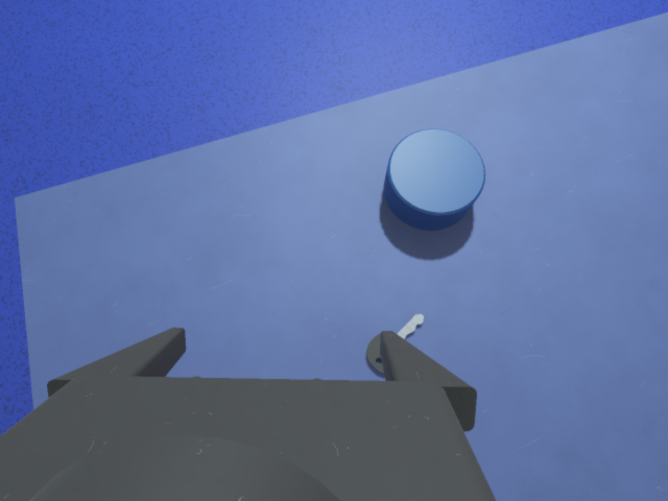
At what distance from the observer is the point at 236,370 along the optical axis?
0.869 feet

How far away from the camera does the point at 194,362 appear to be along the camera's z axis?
267mm

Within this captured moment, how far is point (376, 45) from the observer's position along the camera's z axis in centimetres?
34.5

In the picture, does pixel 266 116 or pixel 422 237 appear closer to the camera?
pixel 422 237

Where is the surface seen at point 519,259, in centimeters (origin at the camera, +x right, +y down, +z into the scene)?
(12.7, 0.6, 28.5)

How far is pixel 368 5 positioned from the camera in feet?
1.18

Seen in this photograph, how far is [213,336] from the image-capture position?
0.27m

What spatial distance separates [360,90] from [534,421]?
265mm

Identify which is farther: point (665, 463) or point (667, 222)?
point (667, 222)

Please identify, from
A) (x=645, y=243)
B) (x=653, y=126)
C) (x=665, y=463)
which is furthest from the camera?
(x=653, y=126)

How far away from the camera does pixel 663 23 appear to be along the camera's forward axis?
0.35 m

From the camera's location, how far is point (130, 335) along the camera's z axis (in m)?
0.27

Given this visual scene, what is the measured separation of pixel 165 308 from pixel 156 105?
6.48 inches

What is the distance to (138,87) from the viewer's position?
0.34m

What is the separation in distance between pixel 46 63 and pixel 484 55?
0.36m

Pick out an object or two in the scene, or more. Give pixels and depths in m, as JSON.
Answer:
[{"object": "cylinder", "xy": [433, 179], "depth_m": 0.271}]

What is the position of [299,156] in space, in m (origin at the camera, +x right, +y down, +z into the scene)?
(-0.026, -0.071, 0.313)

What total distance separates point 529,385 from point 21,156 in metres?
0.40
